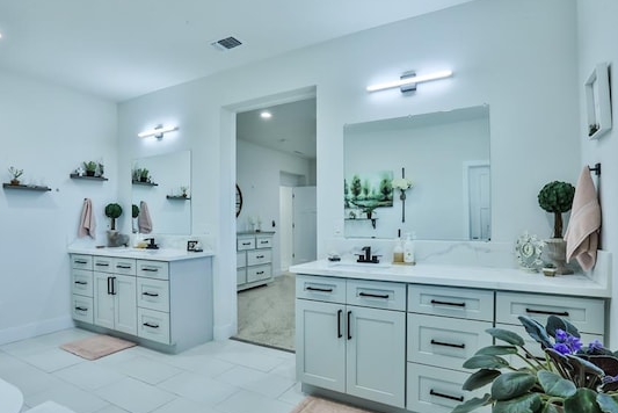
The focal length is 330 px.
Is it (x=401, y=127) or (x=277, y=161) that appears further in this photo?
(x=277, y=161)

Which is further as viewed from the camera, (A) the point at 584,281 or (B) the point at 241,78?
(B) the point at 241,78

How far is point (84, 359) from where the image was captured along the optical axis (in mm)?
2991

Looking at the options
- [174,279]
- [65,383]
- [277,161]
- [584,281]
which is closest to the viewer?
[584,281]

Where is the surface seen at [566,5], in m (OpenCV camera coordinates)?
(1.64, -1.27, 2.15)

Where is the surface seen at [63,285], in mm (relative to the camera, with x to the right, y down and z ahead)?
(-2850, 930, 3866)

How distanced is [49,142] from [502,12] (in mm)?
4575

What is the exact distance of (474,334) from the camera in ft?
5.80

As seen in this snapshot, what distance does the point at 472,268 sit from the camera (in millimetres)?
2229

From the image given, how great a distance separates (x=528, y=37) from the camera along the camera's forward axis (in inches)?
88.4

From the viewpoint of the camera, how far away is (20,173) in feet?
11.8

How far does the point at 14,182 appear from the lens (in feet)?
11.4

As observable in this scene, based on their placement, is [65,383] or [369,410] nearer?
[369,410]

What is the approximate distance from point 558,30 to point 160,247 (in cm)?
412

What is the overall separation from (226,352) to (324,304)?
4.85 feet

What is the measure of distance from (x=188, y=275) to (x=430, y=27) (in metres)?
3.01

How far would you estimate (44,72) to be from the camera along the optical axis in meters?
3.64

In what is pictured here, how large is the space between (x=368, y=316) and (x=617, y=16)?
1.91 m

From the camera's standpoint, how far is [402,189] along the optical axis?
2630 millimetres

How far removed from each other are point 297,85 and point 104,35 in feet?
5.48

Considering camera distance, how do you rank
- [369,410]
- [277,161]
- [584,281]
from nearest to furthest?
[584,281], [369,410], [277,161]

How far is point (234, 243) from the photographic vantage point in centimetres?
371

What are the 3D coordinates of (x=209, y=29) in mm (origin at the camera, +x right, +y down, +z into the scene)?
(-817, -1447, 2823)
